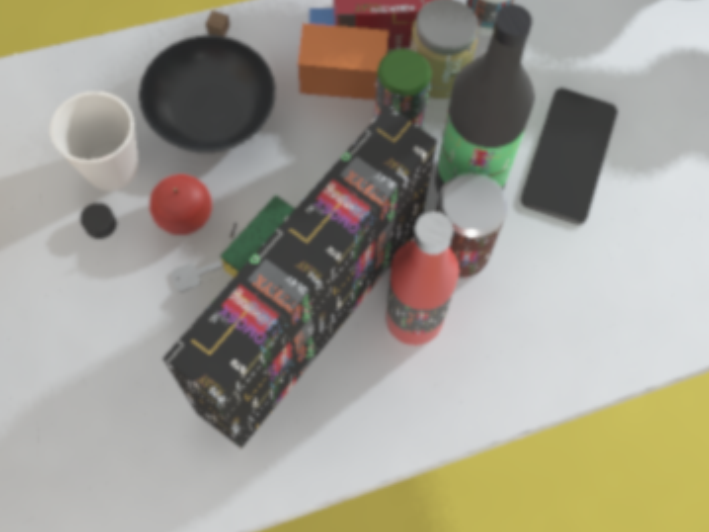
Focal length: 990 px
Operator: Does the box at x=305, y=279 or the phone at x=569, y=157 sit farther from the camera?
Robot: phone
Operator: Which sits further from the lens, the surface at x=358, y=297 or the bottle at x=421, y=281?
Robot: surface at x=358, y=297
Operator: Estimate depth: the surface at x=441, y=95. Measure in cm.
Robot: 108.4
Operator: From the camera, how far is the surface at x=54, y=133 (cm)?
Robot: 97.8
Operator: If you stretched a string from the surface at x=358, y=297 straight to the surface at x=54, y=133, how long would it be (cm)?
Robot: 33.1
